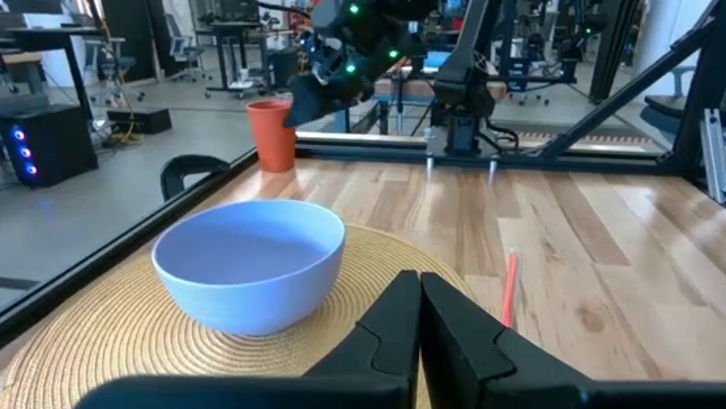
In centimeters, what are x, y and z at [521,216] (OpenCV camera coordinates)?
(21.1, 1.6, 54.9)

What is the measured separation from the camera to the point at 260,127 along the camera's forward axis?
0.699 meters

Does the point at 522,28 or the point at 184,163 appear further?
the point at 522,28

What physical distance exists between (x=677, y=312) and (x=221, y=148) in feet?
13.069

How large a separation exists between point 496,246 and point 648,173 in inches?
15.33

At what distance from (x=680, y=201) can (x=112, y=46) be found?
17.024ft

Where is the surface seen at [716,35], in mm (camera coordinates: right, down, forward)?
(503, -240, 577)

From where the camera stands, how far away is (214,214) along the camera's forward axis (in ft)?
1.295

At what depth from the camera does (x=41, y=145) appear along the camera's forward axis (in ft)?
10.478

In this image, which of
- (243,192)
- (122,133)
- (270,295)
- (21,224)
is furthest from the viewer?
(122,133)

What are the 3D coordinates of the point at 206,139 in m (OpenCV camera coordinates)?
(-1.517, -0.634, 4.243)

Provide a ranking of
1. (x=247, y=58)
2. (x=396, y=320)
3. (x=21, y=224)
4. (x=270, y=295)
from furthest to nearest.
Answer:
(x=247, y=58) → (x=21, y=224) → (x=270, y=295) → (x=396, y=320)

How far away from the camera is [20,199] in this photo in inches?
118.61

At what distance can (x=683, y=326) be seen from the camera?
0.341 m

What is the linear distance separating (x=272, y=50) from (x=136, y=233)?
4.855 m

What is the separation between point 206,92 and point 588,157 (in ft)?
17.440

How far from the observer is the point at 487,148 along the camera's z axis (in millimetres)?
748

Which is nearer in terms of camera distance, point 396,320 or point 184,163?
point 396,320

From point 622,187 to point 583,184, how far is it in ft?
0.192

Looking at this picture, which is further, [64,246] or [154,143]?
[154,143]

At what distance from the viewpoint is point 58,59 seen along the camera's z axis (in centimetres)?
368.1

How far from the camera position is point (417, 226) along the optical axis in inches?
20.80

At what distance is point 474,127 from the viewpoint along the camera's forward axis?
718 millimetres
